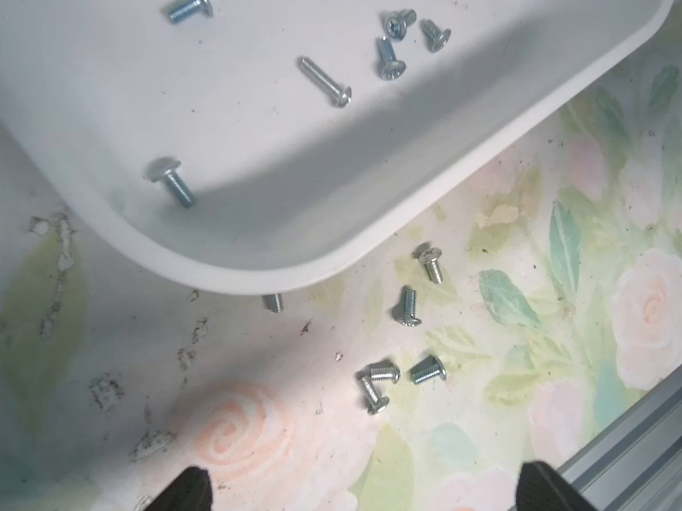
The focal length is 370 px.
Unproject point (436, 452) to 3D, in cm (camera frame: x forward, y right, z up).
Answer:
(18.9, 5.0, -9.4)

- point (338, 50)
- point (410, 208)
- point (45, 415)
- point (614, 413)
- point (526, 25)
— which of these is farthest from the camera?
point (614, 413)

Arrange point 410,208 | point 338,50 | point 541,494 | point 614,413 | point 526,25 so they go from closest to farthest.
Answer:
point 541,494, point 410,208, point 338,50, point 526,25, point 614,413

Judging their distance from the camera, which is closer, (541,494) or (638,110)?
(541,494)

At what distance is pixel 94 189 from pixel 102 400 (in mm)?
90

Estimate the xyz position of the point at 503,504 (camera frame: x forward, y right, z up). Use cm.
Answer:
(20.3, 9.2, -13.0)

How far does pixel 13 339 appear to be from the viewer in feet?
0.444

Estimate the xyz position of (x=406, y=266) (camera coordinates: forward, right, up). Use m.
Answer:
(0.181, 0.032, -0.005)

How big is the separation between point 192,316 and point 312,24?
125mm

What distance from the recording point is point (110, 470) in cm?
14.4

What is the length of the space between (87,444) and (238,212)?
0.311 feet

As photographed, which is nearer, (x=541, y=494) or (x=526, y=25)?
(x=541, y=494)

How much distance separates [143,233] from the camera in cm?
9.0

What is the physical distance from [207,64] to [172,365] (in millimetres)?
110

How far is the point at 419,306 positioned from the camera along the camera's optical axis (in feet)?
0.604

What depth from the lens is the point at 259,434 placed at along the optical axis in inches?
6.33

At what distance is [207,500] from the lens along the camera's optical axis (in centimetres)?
9.6

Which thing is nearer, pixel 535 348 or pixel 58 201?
pixel 58 201

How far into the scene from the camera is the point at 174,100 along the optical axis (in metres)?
0.147

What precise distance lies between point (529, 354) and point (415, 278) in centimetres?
8.6

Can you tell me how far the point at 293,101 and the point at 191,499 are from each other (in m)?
0.135

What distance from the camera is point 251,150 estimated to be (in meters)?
0.156

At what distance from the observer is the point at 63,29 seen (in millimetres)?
135
